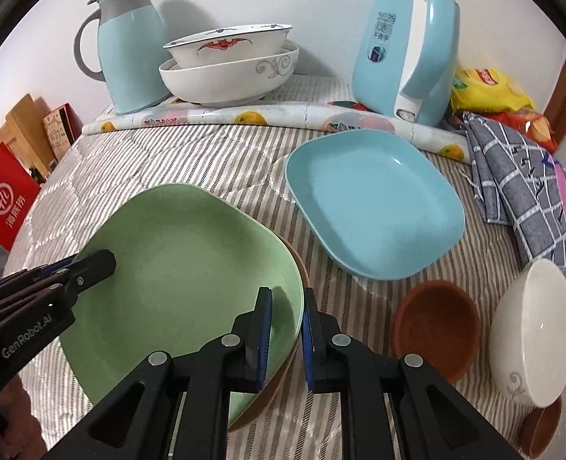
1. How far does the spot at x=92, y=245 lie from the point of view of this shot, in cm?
~12.0 centimeters
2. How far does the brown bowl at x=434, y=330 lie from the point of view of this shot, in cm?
~12.7 centimeters
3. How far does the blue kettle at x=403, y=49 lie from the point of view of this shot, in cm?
~18.0 centimeters
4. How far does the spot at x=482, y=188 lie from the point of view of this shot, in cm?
~19.1 centimeters
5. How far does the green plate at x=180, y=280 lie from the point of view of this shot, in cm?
~14.4 centimeters
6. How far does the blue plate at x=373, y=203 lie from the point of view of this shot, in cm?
~19.1 centimeters
